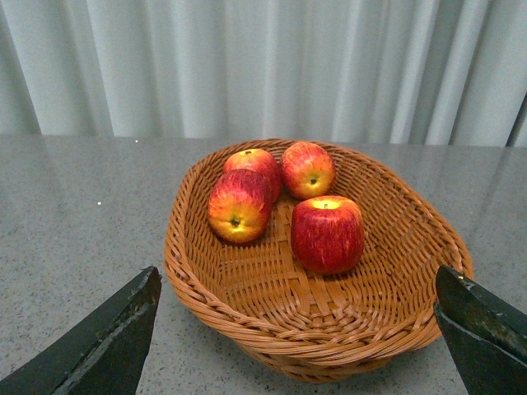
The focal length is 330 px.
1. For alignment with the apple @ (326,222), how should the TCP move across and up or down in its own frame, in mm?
You'd move 43 millimeters right and 80 millimeters down.
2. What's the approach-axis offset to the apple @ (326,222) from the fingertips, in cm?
14.8 centimeters.
